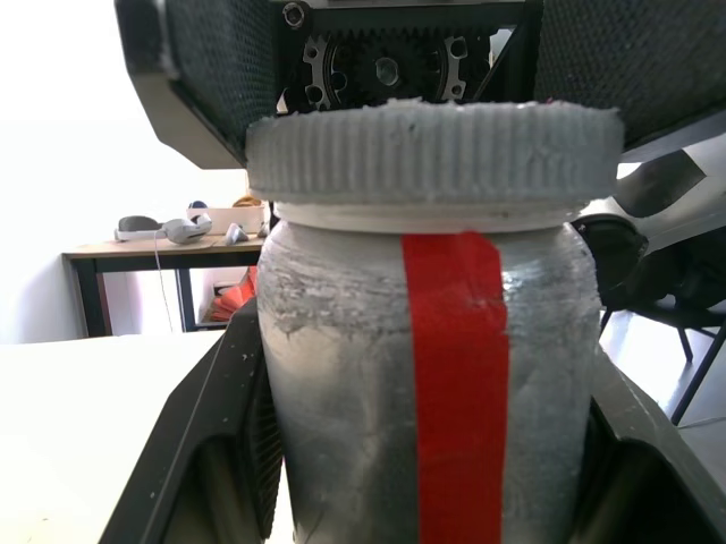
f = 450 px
* **the jar seen at 424,374 z-depth:** 55 millimetres.
* **the spot at 663,243 z-depth:** 256 millimetres.
* **the spot at 529,48 z-depth:** 95 millimetres.
* **the spot at 258,171 z-depth:** 64 millimetres.
* **the spot at 225,152 z-depth:** 64 millimetres.
* **the spot at 295,52 z-depth:** 111 millimetres.
